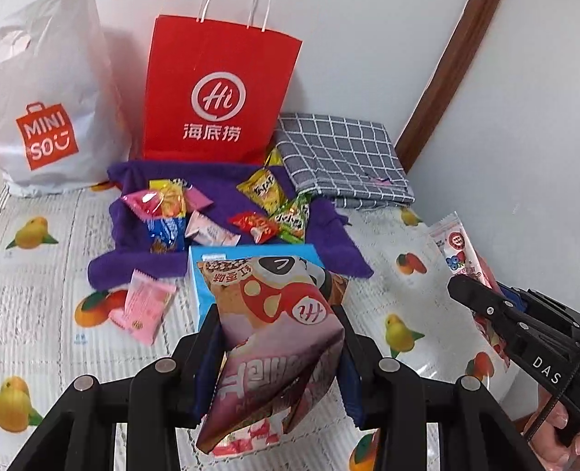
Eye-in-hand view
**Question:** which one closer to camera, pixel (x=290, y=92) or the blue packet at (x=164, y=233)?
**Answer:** the blue packet at (x=164, y=233)

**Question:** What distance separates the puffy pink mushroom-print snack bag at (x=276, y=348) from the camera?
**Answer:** about 78 mm

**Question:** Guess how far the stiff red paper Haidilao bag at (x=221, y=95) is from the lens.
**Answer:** about 383 mm

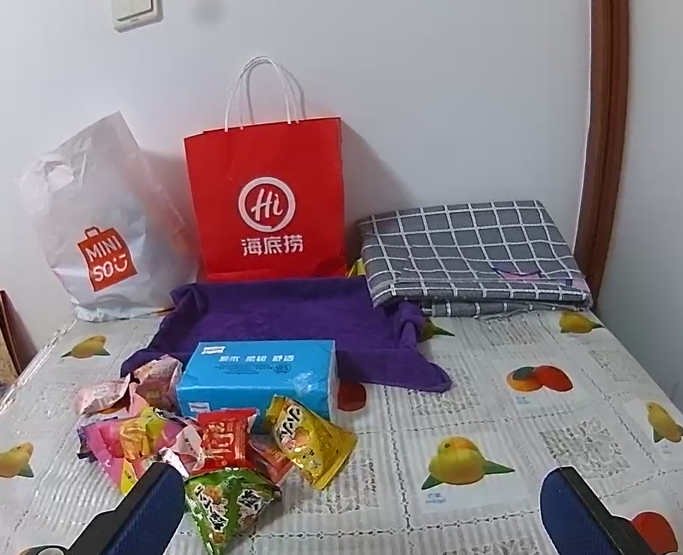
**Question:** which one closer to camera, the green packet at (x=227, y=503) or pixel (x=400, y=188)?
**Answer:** the green packet at (x=227, y=503)

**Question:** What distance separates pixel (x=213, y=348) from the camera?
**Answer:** about 448 mm

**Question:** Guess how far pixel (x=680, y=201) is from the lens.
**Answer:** about 500 mm

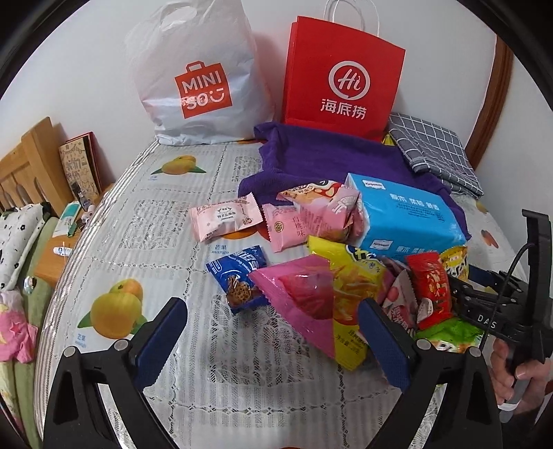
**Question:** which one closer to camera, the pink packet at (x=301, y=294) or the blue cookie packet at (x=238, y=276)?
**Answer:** the pink packet

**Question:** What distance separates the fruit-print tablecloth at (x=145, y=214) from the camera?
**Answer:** about 225 mm

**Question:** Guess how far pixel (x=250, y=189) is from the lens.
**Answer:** about 240 mm

